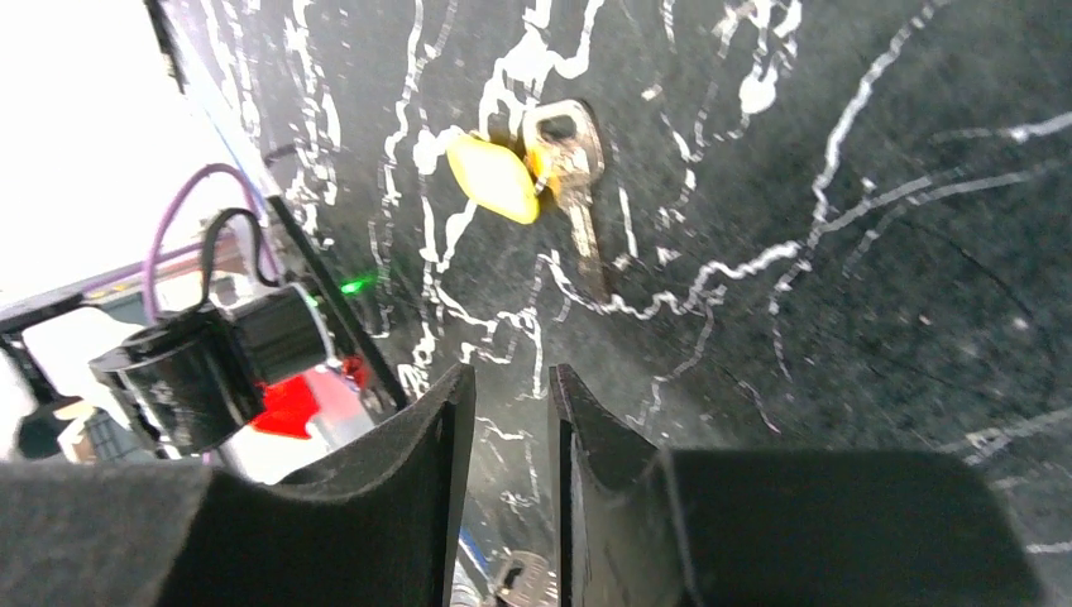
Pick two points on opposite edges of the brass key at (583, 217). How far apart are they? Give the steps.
True size ≈ 5.2 cm
Endpoints: (549, 105), (607, 296)
Size in the image = √((607 - 549)² + (296 - 105)²) = 200 px
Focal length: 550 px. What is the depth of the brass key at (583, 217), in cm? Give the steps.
Depth = focal length × true size / size in the image = 550 × 5.2 / 200 = 14.3 cm
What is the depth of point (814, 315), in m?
0.104
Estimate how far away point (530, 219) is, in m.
0.155
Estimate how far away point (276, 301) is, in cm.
38.1
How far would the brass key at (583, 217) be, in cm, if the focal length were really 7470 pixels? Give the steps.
Depth = focal length × true size / size in the image = 7470 × 5.2 / 200 = 194.2 cm
